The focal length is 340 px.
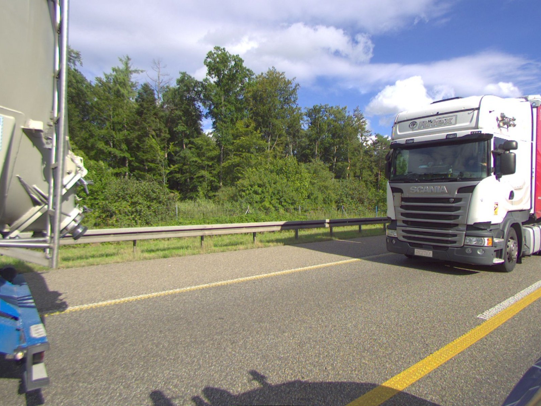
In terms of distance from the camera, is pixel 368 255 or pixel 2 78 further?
pixel 368 255

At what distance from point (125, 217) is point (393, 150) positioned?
1181 centimetres

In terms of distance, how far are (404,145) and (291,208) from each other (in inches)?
585

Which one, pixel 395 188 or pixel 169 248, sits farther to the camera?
pixel 169 248

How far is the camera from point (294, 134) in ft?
260

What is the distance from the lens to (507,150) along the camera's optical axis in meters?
7.20

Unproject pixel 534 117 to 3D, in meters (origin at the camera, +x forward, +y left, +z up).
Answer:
(7.79, -6.20, 1.92)

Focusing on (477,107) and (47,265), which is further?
(47,265)

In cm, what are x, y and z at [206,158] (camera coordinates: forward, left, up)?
(5852, 1114, 743)

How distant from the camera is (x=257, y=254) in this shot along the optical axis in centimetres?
911

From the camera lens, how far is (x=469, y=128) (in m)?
6.73

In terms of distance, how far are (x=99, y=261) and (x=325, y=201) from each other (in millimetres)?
19940

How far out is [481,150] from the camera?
27.5 ft

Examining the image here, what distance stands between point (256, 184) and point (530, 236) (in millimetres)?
17727

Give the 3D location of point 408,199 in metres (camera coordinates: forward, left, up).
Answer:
(7.70, -3.18, 0.09)

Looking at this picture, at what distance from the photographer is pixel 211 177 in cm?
5327

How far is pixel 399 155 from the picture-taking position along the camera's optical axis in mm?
8106

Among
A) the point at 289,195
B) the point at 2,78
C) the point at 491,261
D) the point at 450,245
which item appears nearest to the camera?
the point at 2,78

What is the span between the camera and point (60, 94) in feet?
7.92

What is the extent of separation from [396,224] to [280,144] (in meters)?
63.7

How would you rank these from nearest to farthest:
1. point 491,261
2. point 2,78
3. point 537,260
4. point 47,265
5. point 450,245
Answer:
point 2,78
point 491,261
point 450,245
point 47,265
point 537,260

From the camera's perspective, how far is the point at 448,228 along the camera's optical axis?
7.04 meters

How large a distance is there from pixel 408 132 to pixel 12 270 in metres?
8.99
